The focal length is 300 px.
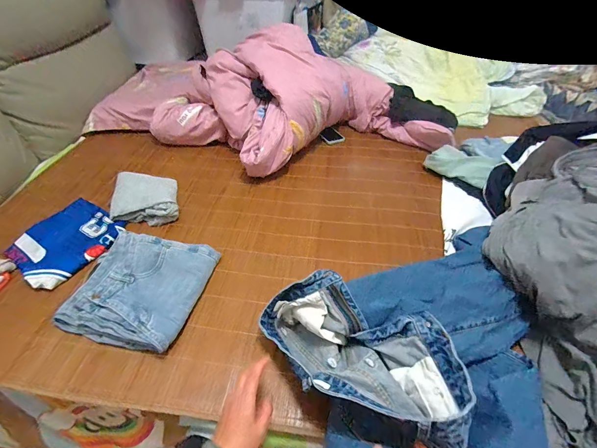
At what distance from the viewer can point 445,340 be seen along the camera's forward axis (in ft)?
1.524

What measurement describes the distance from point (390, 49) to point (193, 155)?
3.582ft

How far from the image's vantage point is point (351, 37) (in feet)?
5.002

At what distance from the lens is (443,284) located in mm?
600

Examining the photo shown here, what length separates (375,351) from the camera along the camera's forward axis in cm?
52.1

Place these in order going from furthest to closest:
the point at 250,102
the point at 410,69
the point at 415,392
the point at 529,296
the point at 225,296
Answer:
the point at 410,69, the point at 250,102, the point at 225,296, the point at 529,296, the point at 415,392

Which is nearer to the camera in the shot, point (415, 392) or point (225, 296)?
point (415, 392)

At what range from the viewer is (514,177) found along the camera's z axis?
32.53 inches

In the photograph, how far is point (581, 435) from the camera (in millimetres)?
483

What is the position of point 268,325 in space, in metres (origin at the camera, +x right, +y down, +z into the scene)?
(-0.059, 0.204, 0.592)

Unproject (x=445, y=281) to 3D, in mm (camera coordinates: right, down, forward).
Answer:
(300, 117, 603)

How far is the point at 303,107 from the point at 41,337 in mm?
894

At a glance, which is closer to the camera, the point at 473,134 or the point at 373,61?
the point at 473,134

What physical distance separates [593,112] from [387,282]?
1.604 m

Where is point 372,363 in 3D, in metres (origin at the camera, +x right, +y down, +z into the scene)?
(0.120, 0.227, 0.480)

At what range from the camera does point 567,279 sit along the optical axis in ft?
1.659

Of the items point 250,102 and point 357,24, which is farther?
point 357,24

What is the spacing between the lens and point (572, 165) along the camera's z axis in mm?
657

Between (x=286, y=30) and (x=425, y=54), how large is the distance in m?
0.720

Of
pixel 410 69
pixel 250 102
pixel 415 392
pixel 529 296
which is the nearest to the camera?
pixel 415 392

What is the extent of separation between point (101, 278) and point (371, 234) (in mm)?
652

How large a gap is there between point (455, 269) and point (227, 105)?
0.879m

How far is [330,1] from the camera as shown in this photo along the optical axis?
6.089ft
